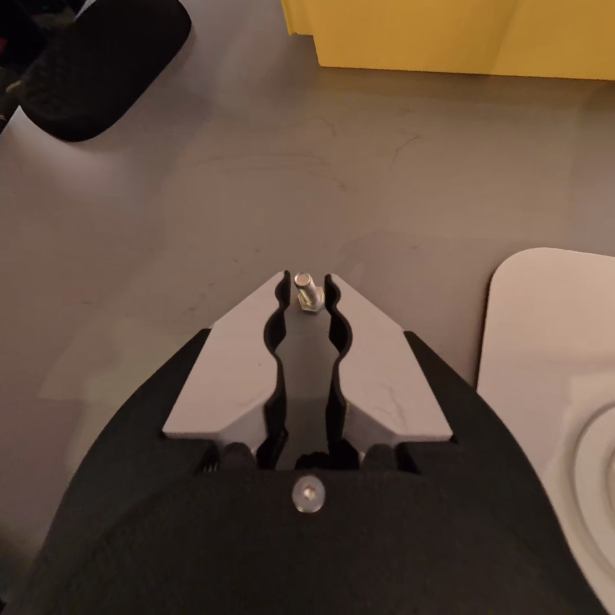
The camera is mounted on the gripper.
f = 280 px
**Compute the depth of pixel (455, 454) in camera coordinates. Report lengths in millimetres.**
About 60mm

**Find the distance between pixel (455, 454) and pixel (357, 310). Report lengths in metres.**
About 0.056m

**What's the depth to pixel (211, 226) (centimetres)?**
About 21.1cm

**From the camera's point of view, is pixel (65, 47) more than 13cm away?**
Yes

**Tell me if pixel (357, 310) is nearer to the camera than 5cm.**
No

